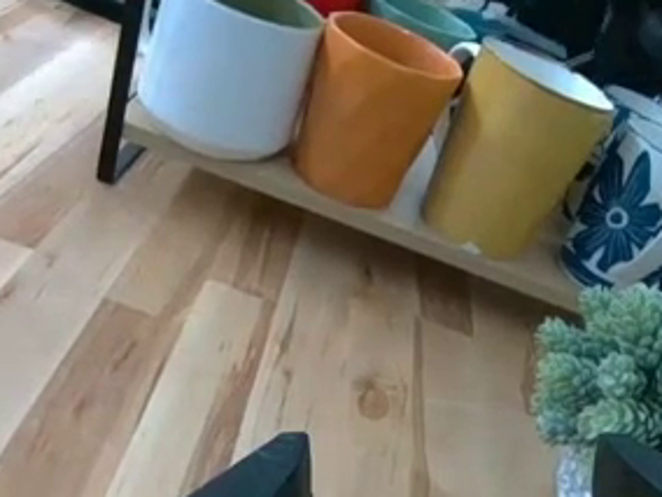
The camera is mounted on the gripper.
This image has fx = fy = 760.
Question: Sliding the orange mug at x=385, y=78 away from the blue-flowered mug at x=660, y=187? Push it left or right, as the camera sees it?
Options: right | left
Answer: left

Question: For a person facing the camera, which one is on their left, the blue-flowered mug at x=660, y=187 or the yellow mug at x=532, y=122?
Options: the yellow mug | the blue-flowered mug
Answer: the blue-flowered mug

Question: If a scanner read the photo column by column starting from the left, which would it reach first: the yellow mug at x=532, y=122 or the orange mug at x=385, y=78?
Options: the yellow mug | the orange mug
Answer: the orange mug

Question: If pixel rows were numbered from the bottom of the photo upward, which of the orange mug at x=385, y=78 or the blue-flowered mug at x=660, y=187 would sit on a lower-numbered row?
Options: the orange mug | the blue-flowered mug
Answer: the blue-flowered mug

